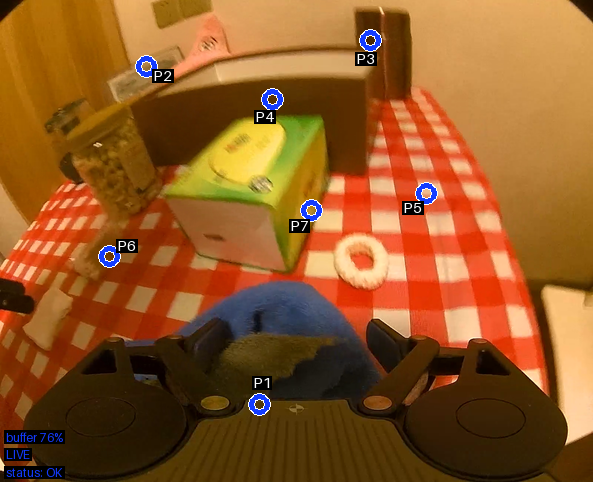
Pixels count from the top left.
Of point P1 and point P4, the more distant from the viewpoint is point P4.
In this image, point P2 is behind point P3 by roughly 3.8 inches.
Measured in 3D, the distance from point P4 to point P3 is 12.7 inches.
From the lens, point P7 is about 9.8 inches away.
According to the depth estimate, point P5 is 10.8 inches from the camera.
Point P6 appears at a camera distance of 10.6 inches.
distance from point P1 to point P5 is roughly 11.0 inches
